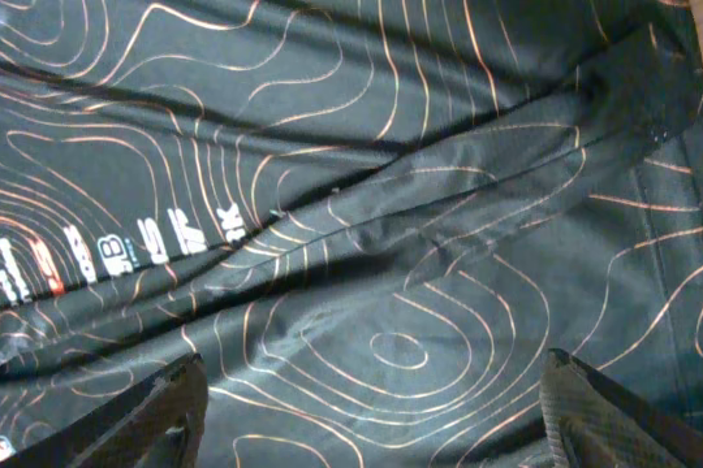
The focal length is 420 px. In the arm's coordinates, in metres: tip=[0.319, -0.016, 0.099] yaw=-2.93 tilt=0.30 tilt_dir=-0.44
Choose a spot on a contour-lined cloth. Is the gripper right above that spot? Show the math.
Contour-lined cloth: pixel (400, 260)
Where the gripper would land: (427, 251)
Offset right in the picture ≈ -0.012 m
Offset up in the picture ≈ -0.006 m
Picture right, in the arm's axes = (cos(yaw), sin(yaw)) = (cos(-2.93), sin(-2.93)) = (-0.978, -0.210)
Picture up, in the arm's axes = (-sin(yaw), cos(yaw)) = (0.210, -0.978)
Move = offset right * picture right + offset up * picture up = -0.012 * (-0.978, -0.210) + (-0.006) * (0.210, -0.978) = (0.010, 0.008) m
New position = tip + move = (0.319, -0.016) + (0.010, 0.008) = (0.329, -0.008) m
Distance to move = sqrt(0.010^2 + 0.008^2) = 0.013 m
Lined up (within 0.02 m)? 0.013 < 0.02, so yes
